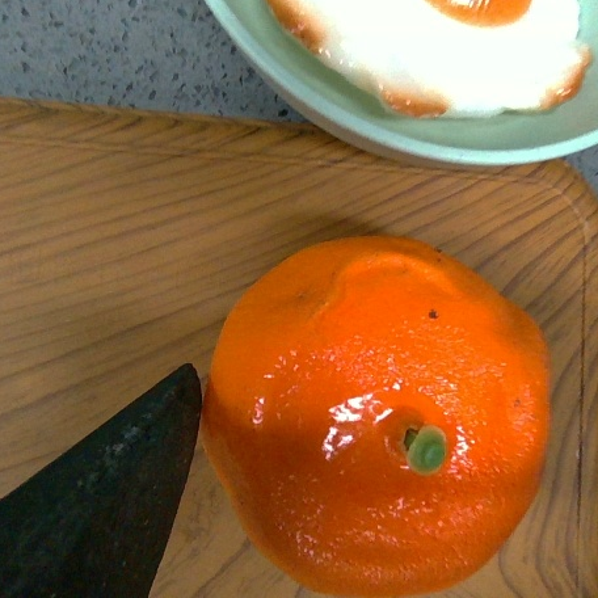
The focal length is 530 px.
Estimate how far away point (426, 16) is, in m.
0.139
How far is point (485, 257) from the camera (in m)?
0.156
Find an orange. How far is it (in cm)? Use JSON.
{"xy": [374, 420], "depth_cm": 8.8}
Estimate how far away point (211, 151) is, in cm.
14.4
